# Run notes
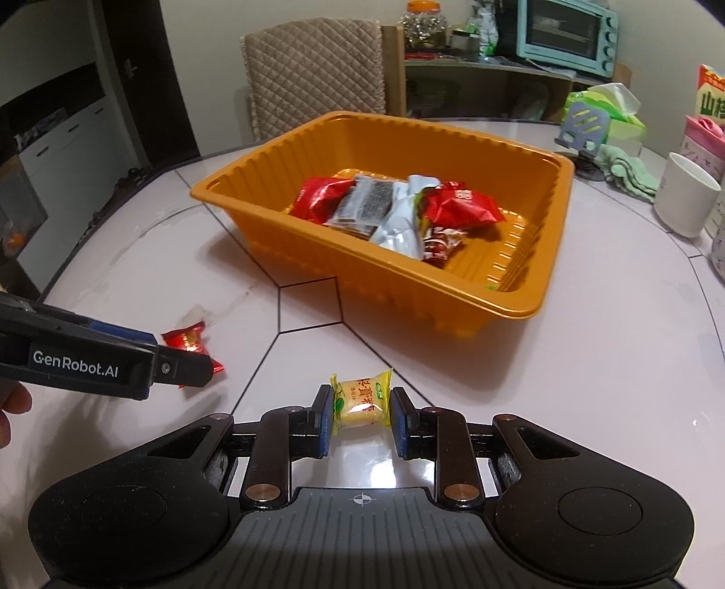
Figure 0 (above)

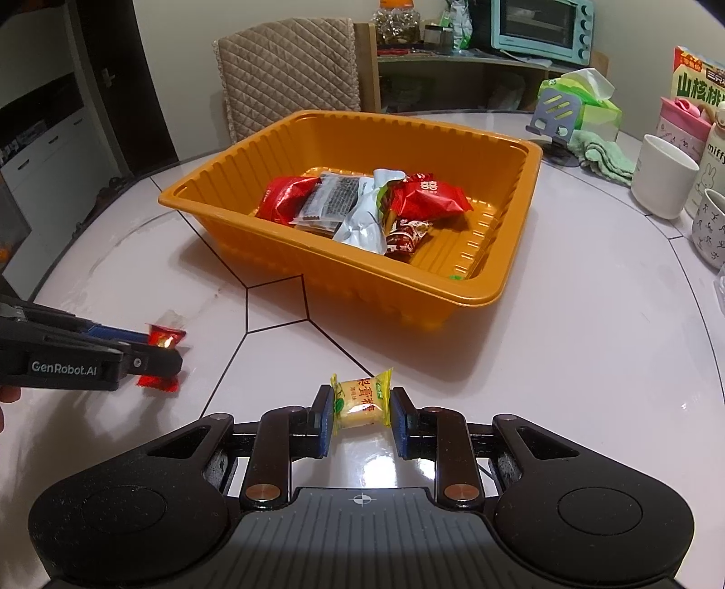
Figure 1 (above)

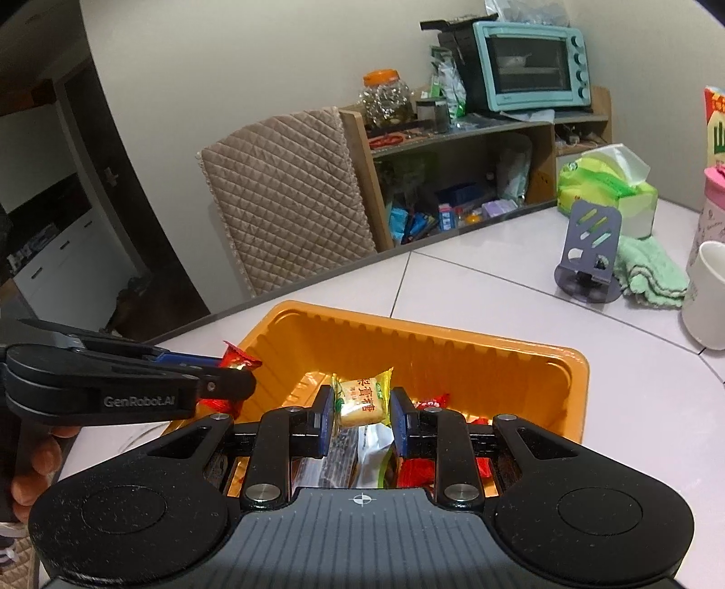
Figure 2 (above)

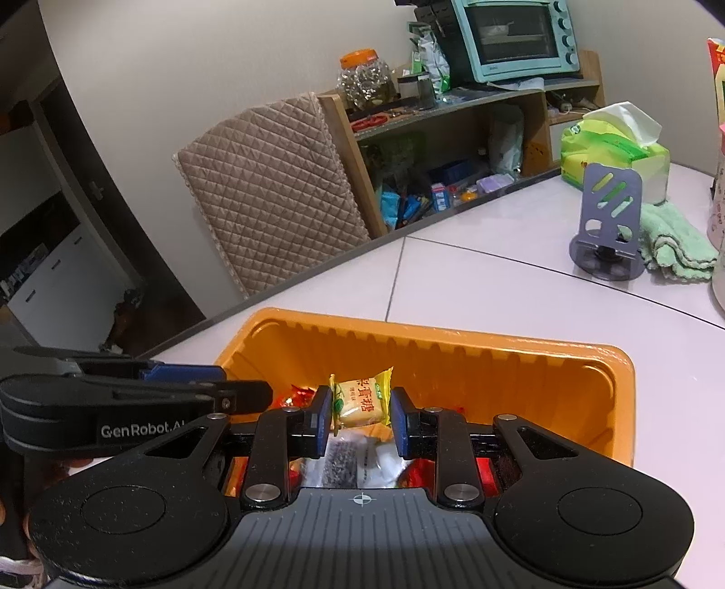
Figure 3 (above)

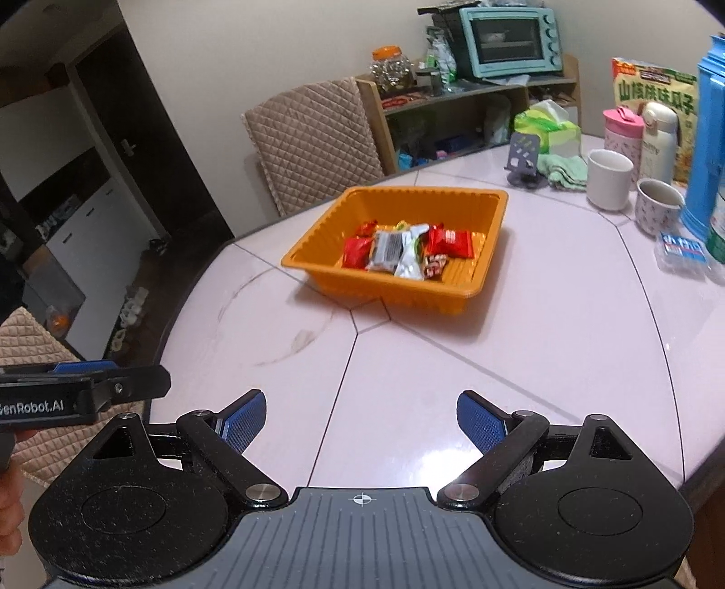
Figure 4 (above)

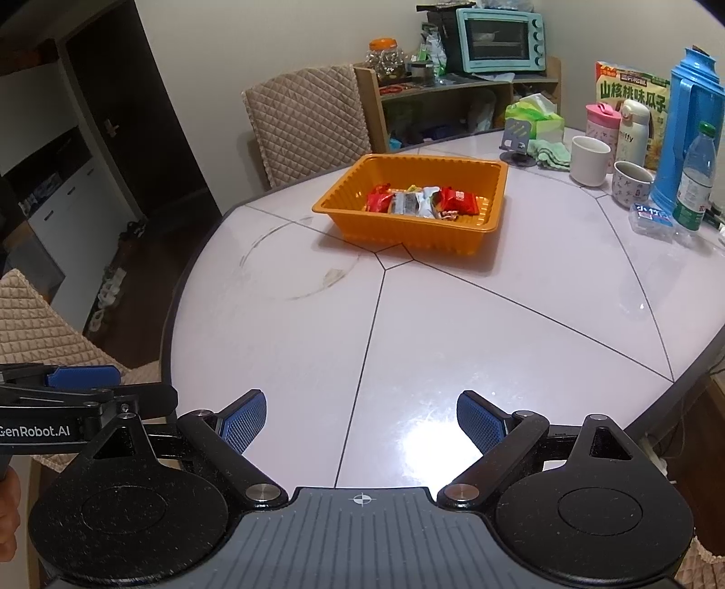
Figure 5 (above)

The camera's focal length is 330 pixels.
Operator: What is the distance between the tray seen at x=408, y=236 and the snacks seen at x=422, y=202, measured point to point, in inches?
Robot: 4 inches
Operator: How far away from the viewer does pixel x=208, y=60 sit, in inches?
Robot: 39 inches
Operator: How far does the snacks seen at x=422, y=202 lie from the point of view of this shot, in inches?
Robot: 21 inches
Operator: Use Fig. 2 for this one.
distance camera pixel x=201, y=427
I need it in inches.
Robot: 3 inches
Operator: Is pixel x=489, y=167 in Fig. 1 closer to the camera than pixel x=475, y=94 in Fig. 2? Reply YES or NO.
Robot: YES
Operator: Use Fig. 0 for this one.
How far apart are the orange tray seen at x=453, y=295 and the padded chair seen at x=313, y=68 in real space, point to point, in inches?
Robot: 40 inches
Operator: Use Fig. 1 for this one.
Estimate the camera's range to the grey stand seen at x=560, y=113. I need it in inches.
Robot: 13 inches
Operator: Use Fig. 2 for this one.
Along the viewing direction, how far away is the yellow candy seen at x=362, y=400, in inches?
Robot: 6 inches
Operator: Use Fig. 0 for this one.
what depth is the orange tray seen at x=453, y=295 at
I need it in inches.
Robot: 6 inches
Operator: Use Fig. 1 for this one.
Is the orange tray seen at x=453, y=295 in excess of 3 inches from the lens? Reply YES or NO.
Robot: YES
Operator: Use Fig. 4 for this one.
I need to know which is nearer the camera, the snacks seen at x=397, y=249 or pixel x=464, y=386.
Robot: pixel x=464, y=386
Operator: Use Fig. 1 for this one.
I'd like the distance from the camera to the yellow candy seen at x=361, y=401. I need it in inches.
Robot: 6 inches
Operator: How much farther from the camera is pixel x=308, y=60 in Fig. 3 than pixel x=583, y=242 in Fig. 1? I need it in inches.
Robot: 23 inches
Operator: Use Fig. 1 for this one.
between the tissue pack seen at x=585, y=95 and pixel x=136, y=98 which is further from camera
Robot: pixel x=136, y=98
